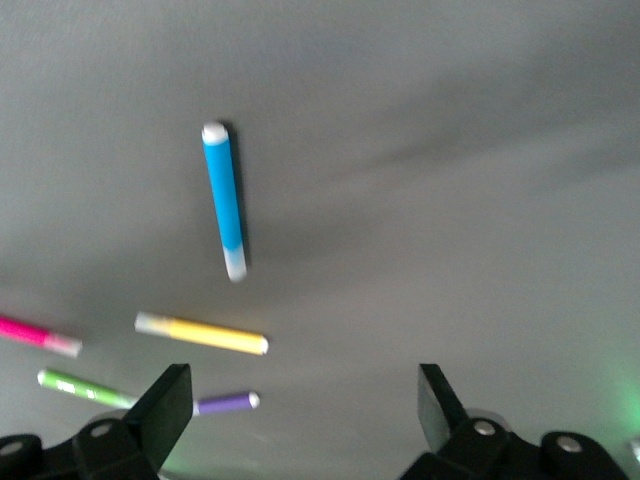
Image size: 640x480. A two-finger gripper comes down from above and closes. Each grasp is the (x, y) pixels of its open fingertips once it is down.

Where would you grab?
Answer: [[205, 209], [254, 213]]

